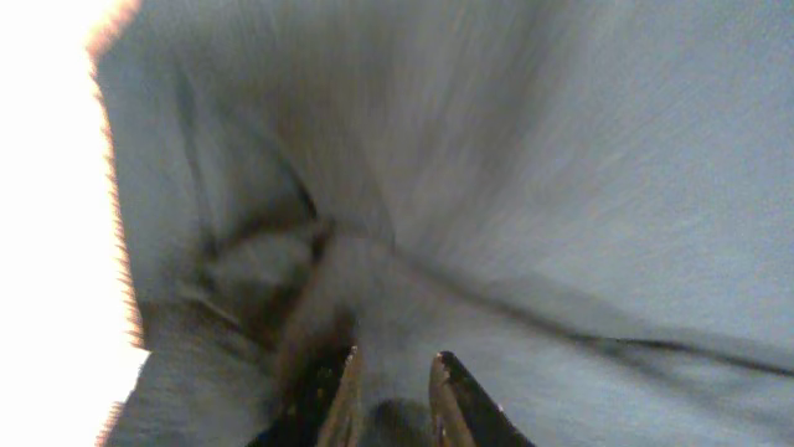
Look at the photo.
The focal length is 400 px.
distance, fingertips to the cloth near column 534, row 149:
7.8 centimetres
